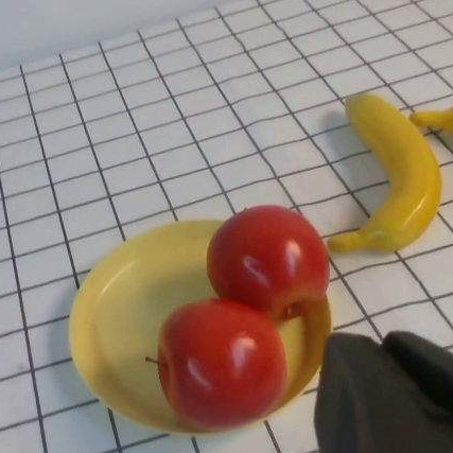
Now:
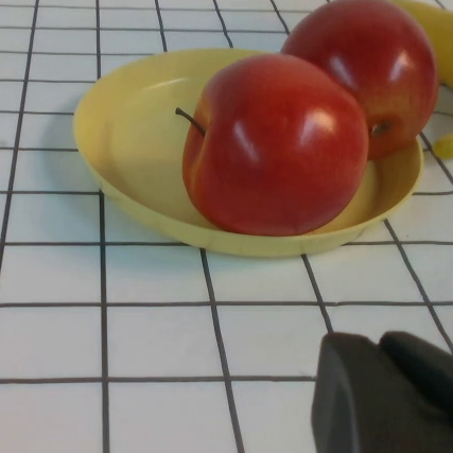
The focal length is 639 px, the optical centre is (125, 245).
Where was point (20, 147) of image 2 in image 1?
[35, 368]
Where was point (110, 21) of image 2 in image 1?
[66, 199]
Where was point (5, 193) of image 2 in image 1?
[37, 419]
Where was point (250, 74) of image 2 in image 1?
[188, 328]
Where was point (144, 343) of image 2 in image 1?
out of view
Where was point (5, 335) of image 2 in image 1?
out of view
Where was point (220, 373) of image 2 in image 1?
out of view
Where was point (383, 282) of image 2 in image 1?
hidden
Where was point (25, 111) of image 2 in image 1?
[28, 327]
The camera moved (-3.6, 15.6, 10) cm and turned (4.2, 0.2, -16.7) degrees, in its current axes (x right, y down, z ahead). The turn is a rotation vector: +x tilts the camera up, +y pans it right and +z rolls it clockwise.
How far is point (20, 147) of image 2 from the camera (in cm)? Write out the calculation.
Match in image 1: (35, 368)
Lens distortion: small
With the camera's turn undone = (35, 368) rotated by (-4.2, -0.2, 16.7) degrees = (-8, 385)
Shift in y = 385 - 147 = 238 px
Pixels from centre = 385 - 245 = 140 px
Depth = (focal length * move down - pixels from centre * move ahead) / shift = (639 * 15.6 - 140 * 10) / 238 = (9968.4 - 1400) / 238 = 8568.4 / 238 = 36.0 cm
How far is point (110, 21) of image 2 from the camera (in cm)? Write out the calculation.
Match in image 1: (66, 199)
Lens distortion: small
With the camera's turn undone = (66, 199) rotated by (-4.2, -0.2, 16.7) degrees = (73, 230)
Shift in y = 230 - 21 = 209 px
Pixels from centre = 230 - 245 = -15 px
Depth = (focal length * move down - pixels from centre * move ahead) / shift = (639 * 15.6 - (-15) * 10) / 209 = (9968.4 - (-150)) / 209 = 10118.4 / 209 = 48.4 cm
